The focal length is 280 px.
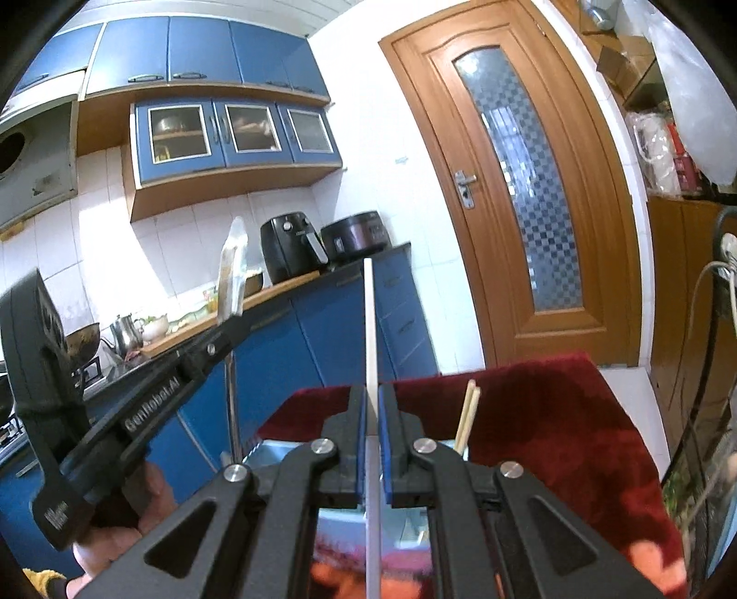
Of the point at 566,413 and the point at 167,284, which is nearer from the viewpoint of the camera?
the point at 566,413

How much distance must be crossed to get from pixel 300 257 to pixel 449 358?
0.98 meters

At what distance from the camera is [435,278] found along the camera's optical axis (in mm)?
1419

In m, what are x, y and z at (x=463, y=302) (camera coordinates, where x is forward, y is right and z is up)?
(1.388, 0.482, 0.087)

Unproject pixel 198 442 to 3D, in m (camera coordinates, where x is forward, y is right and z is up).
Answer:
(0.586, -0.442, -0.317)

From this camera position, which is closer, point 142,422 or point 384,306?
point 142,422

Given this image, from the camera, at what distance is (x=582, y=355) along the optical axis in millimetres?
357

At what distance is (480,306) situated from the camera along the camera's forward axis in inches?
52.38

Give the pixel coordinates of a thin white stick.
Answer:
(371, 323)

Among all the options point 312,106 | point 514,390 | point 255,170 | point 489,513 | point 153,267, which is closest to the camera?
point 489,513

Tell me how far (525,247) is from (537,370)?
0.94 m

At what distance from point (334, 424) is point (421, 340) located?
56.51 inches

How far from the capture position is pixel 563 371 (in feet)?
1.11

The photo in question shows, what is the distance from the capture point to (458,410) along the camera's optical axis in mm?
365

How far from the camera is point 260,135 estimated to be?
3.290 feet

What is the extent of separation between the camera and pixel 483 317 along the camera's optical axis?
4.410 ft

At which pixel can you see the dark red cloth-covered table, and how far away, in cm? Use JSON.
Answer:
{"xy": [553, 438], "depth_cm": 24.2}

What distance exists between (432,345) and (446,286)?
363 mm

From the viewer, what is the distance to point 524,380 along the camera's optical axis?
1.184 feet
